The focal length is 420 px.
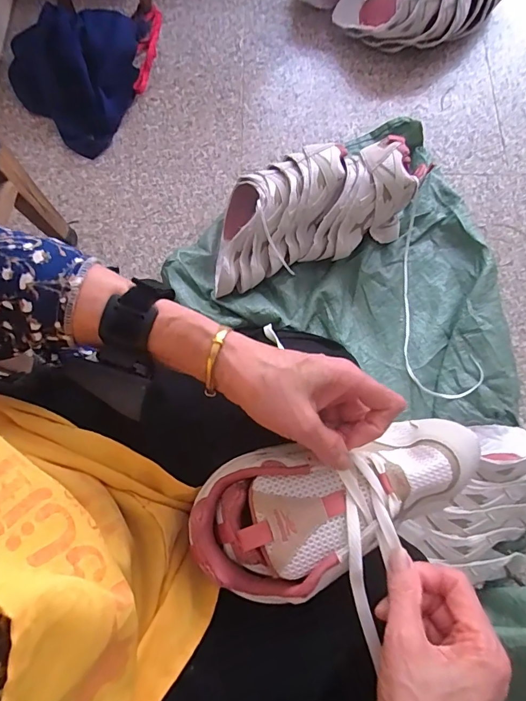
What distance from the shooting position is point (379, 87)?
3.759 feet

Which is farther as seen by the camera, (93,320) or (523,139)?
(523,139)

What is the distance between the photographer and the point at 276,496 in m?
0.322

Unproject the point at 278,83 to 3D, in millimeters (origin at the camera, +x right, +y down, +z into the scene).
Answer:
(42, -752, 1152)

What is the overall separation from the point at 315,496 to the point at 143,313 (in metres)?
0.188

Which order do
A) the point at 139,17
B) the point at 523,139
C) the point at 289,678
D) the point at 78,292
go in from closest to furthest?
the point at 78,292 < the point at 289,678 < the point at 523,139 < the point at 139,17

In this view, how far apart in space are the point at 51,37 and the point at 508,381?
1.463 m

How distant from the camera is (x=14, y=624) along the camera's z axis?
0.505 feet

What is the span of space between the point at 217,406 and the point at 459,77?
4.083ft

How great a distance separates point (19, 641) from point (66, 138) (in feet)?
3.932

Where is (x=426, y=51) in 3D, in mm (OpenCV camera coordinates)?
(448, -819, 1122)

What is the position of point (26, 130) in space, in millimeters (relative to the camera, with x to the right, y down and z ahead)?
(-631, -589, 1087)

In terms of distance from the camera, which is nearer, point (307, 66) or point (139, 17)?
point (307, 66)

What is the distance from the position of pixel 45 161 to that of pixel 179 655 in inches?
43.75

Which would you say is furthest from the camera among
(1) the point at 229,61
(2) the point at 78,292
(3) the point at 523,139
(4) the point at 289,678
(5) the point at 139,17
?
(5) the point at 139,17

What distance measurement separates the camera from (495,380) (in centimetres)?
81.6

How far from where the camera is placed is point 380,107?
1.113 meters

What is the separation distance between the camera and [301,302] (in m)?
0.887

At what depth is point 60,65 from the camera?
110.9cm

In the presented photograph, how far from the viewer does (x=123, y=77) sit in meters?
1.132

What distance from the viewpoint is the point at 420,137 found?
98.6 centimetres

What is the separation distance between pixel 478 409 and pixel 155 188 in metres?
0.868
